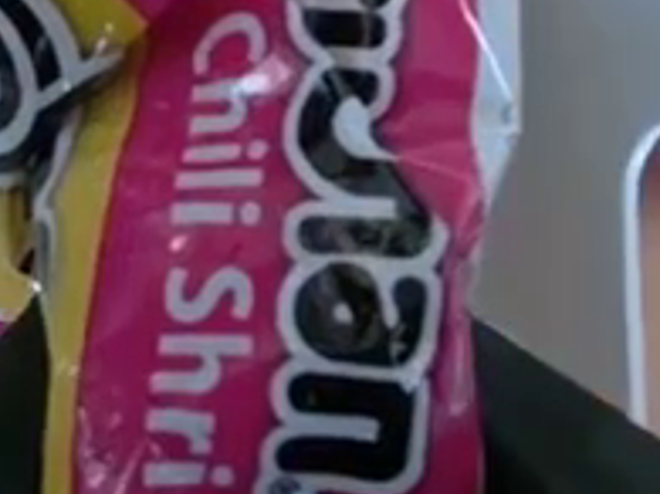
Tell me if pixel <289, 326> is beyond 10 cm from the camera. No
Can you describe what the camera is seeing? A shiny plastic food packet fills much of the view, turned so that its printing runs down the side. Behind it there are dark areas near the bottom and a plain grey surface on the right, with a pale-edged shape at the far right. The picture is rather blurry.
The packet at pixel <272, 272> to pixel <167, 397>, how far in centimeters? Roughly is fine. Roughly 1 cm
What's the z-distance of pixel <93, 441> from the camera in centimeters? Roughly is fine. Roughly 7 cm
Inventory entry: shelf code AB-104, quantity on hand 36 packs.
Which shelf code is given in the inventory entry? AB-104
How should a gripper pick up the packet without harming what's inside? Grip it gently and avoid squeezing hard, since the wrapper is thin and the contents could be crushed.
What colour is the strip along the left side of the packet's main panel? The strip is yellow.
